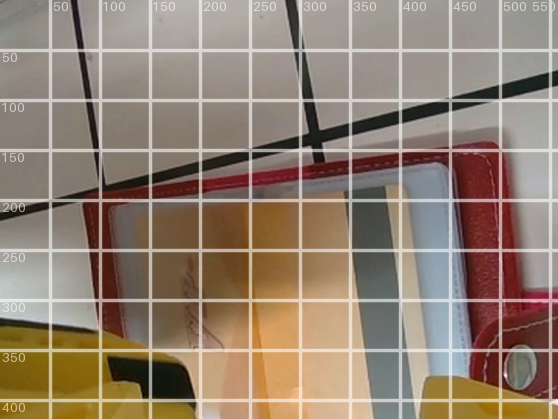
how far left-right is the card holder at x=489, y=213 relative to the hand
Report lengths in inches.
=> 2.2 inches to the right
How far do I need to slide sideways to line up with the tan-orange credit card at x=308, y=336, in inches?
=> 0.4 inches to the right
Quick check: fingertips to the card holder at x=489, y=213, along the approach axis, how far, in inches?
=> 2.9 inches
